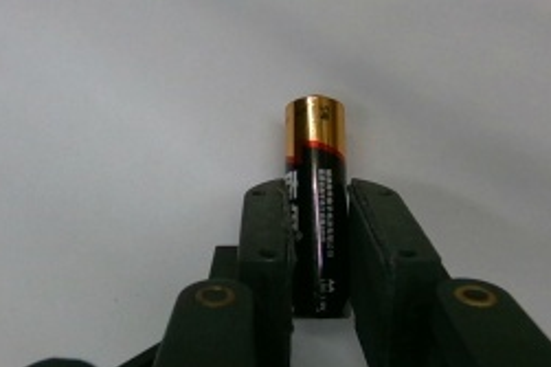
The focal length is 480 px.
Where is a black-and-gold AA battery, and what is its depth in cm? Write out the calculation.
Position in the image: (315, 141)
Opposite edges: (314, 95), (318, 317)
Size in the image = √((318 - 314)² + (317 - 95)²) = 222 px
True size ≈ 4.1 cm
Distance = focal length × true size / size in the image = 480 × 4.1 / 222 = 8.9 cm
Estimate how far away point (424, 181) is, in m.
0.12
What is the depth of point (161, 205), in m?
0.12
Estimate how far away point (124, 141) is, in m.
0.12
